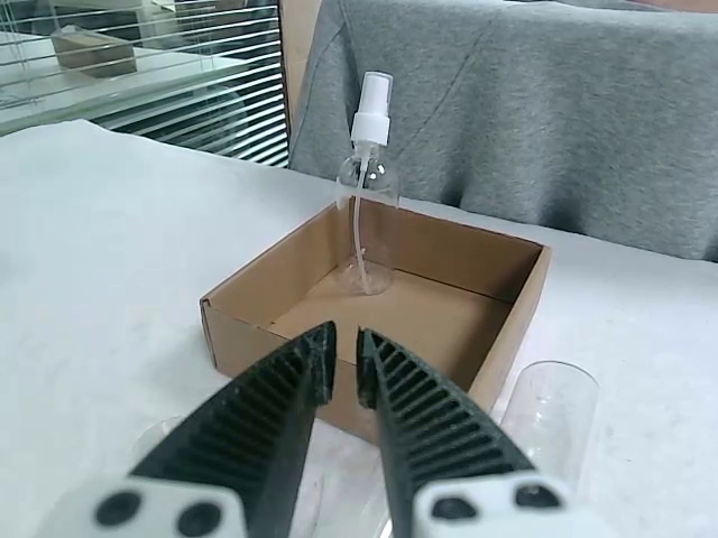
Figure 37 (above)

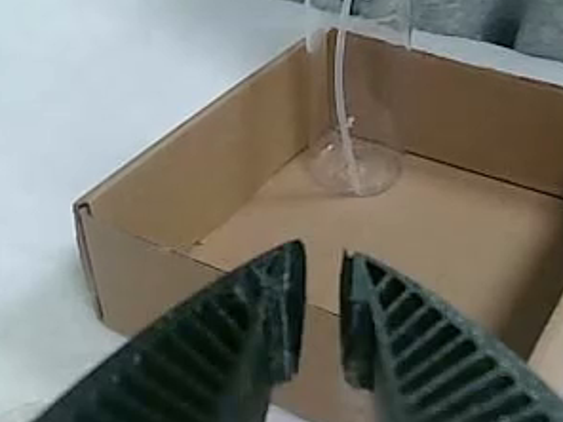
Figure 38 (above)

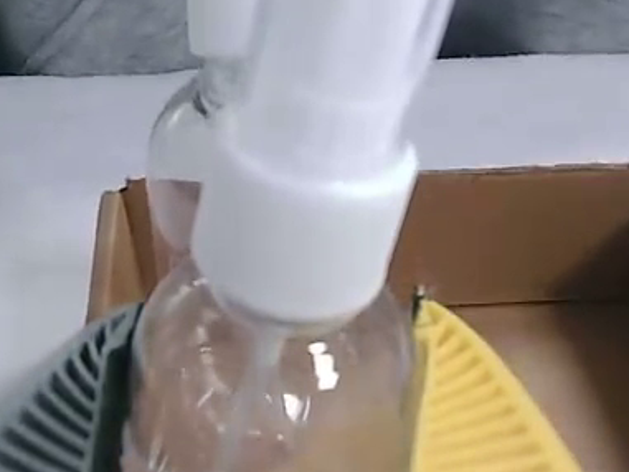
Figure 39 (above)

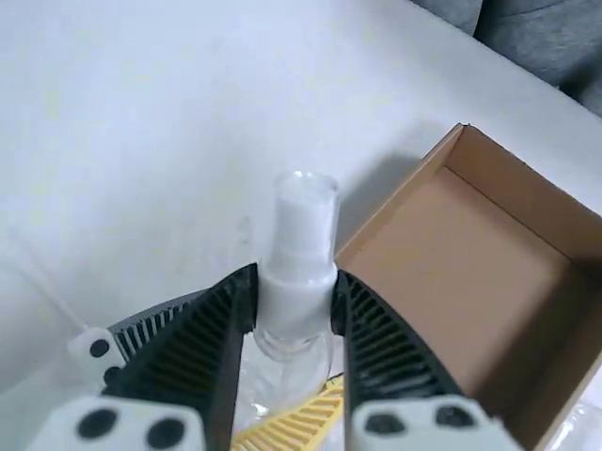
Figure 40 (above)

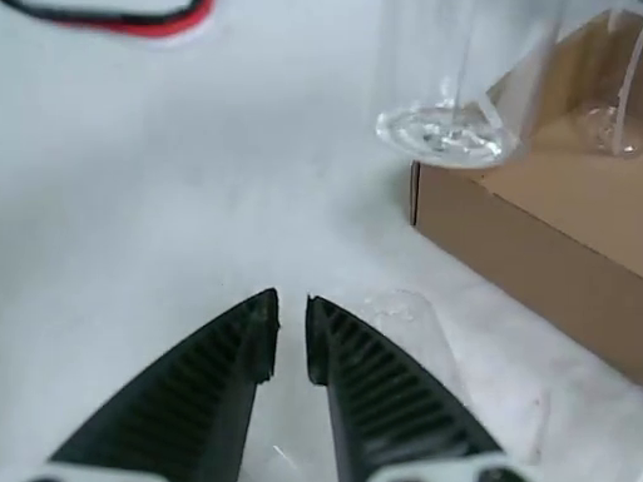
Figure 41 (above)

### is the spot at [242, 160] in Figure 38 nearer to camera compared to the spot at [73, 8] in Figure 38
yep

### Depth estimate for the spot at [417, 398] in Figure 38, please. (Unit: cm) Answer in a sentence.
The z-distance from the camera to the spot at [417, 398] in Figure 38 is 10.4 centimeters.

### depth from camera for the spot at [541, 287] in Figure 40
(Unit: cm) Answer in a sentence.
The range from the camera to the spot at [541, 287] in Figure 40 is 30.6 centimeters.

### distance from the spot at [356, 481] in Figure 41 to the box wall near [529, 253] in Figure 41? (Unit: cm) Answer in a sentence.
The actual distance between the spot at [356, 481] in Figure 41 and the box wall near [529, 253] in Figure 41 is close to 15.9 centimeters.

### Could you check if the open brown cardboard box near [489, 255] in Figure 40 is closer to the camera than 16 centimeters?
nope

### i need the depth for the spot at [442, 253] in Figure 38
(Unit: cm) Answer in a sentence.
Along the camera's viewing axis, the spot at [442, 253] in Figure 38 is 34.0 centimeters out.

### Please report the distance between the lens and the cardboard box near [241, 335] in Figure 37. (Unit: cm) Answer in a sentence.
Along the camera's viewing axis, the cardboard box near [241, 335] in Figure 37 is 26.6 centimeters out.

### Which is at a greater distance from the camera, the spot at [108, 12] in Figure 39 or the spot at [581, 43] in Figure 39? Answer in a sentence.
Comparing the spot at [108, 12] in Figure 39 with the spot at [581, 43] in Figure 39, the object at greater depth is the spot at [581, 43] in Figure 39.

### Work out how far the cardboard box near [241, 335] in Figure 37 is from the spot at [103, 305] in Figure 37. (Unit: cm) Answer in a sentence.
The actual distance between the cardboard box near [241, 335] in Figure 37 and the spot at [103, 305] in Figure 37 is close to 14.7 centimeters.

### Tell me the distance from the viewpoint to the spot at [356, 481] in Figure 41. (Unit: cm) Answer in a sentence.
The spot at [356, 481] in Figure 41 is at a depth of 8.3 centimeters.

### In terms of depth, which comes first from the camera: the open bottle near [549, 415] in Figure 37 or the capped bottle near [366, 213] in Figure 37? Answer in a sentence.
From the camera's viewpoint, the closer of the open bottle near [549, 415] in Figure 37 and the capped bottle near [366, 213] in Figure 37 is the open bottle.

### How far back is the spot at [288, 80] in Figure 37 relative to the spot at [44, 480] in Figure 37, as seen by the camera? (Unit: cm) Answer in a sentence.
The depth gap between the spot at [44, 480] in Figure 37 and the farther spot at [288, 80] in Figure 37 is 85.2 centimeters.

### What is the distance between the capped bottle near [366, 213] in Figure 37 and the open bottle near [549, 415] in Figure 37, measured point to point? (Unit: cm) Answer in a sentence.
As the crow flies, the capped bottle near [366, 213] in Figure 37 to the open bottle near [549, 415] in Figure 37 is 16.9 centimeters.

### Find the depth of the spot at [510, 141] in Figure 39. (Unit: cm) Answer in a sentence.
The distance from the camera to the spot at [510, 141] in Figure 39 comes out to 41.3 centimeters.

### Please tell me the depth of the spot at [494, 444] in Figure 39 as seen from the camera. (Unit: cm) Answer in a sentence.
The distance between the lens and the spot at [494, 444] in Figure 39 is 10.2 centimeters.

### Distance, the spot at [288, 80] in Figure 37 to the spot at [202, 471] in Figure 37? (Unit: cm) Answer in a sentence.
The direct distance between the spot at [288, 80] in Figure 37 and the spot at [202, 471] in Figure 37 works out to 110.7 centimeters.

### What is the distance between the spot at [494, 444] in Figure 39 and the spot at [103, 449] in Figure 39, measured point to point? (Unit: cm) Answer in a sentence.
Measured in 3D, the distance from the spot at [494, 444] in Figure 39 to the spot at [103, 449] in Figure 39 is 5.2 centimeters.

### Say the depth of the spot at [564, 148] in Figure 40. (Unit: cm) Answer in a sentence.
The picture puts the spot at [564, 148] in Figure 40 at a depth of 36.7 centimeters.

